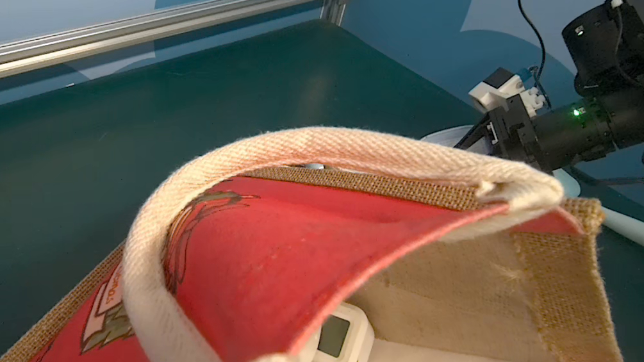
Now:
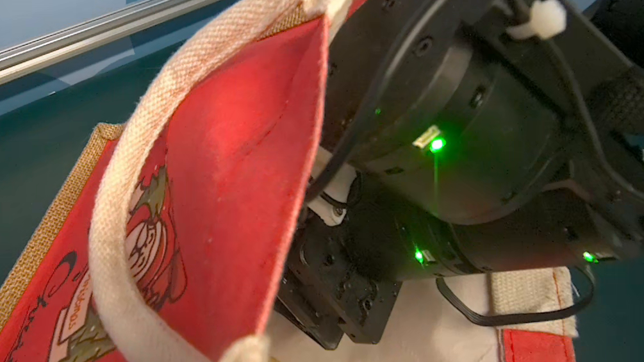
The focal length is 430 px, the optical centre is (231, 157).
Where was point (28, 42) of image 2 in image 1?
[55, 33]
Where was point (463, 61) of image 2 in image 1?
moved
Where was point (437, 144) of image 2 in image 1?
moved
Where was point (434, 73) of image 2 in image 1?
moved
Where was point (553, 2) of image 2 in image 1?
moved
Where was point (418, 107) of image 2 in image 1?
moved
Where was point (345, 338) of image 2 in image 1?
moved
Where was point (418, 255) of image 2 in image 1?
moved
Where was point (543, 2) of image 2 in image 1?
moved
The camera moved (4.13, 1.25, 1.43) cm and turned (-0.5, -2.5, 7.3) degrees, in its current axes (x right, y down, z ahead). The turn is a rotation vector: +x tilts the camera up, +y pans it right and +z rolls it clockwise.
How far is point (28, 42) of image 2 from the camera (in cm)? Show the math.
Same point in image 1: (55, 33)
Lens distortion: small, but non-square pixels can throw off triangulation
Depth by eye ≈ 57.2 cm
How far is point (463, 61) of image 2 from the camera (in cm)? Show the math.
Same point in image 1: it moved, so can't triangulate
Depth by eye ≈ 11.5 cm
